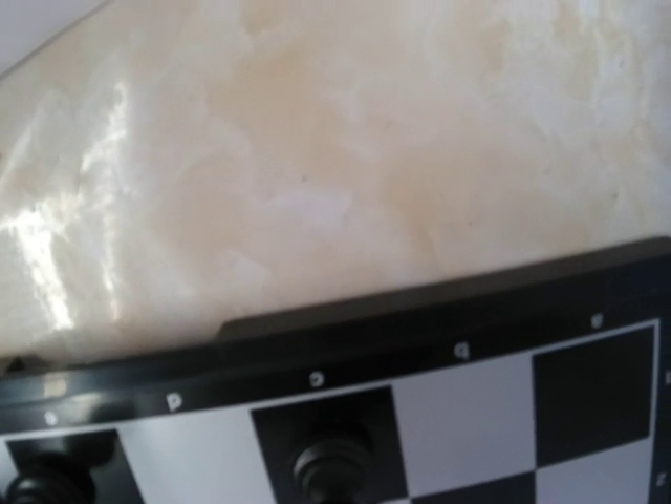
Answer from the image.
Q: Could you tell me how far apart the surface at [123, 331] and the surface at [279, 104] really are?
A: Roughly 66 mm
Q: Give me the range from the camera to the surface at [426, 364].
A: Roughly 113 mm
Q: If I'm looking through this camera, how far away is the surface at [279, 104]?
A: Roughly 115 mm
Q: Say how far the surface at [328, 235] is from the surface at [185, 81].
A: Roughly 47 mm
Q: dist the surface at [635, 167] to the surface at [426, 364]?
A: Roughly 71 mm
Q: please estimate depth for the surface at [328, 235]
A: Roughly 122 mm
Q: What is the depth value of the surface at [635, 167]?
A: Roughly 120 mm
